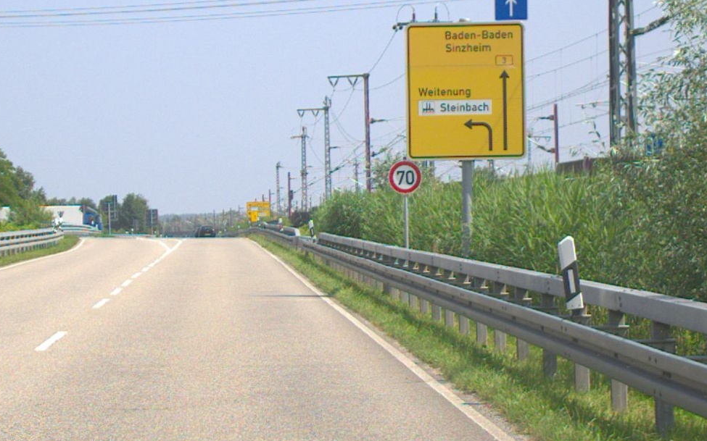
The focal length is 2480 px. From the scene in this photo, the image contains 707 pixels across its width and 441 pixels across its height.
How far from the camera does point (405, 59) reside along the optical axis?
44033mm

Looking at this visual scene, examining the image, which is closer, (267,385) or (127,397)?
(127,397)

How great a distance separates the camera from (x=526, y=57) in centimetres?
4409

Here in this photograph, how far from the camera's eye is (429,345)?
25.8m

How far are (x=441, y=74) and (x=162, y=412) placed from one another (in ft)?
89.1

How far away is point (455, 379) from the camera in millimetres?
21218

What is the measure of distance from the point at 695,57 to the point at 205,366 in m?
5.17

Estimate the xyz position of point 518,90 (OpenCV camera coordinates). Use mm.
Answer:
(2901, -2272, 44093)

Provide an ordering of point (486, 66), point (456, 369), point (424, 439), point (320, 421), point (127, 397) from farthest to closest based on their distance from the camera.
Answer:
1. point (486, 66)
2. point (456, 369)
3. point (127, 397)
4. point (320, 421)
5. point (424, 439)

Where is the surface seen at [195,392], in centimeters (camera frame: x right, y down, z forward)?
(-124, 135, 1952)

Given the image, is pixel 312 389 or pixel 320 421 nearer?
pixel 320 421

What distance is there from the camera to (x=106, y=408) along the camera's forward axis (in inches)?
713

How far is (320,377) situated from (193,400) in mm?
2766

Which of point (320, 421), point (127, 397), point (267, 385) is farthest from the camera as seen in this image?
point (267, 385)

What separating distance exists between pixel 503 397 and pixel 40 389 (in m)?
3.68

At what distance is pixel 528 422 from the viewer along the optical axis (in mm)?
16928

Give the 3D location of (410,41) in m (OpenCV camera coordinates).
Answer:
(1.00, -3.14, 44.12)

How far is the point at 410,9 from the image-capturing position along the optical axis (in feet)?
145

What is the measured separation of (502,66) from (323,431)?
2822 centimetres

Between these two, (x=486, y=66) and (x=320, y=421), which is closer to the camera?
(x=320, y=421)

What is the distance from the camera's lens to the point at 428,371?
72.0 ft

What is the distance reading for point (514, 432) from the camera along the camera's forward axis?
1634 centimetres

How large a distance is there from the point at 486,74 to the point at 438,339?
18267 mm
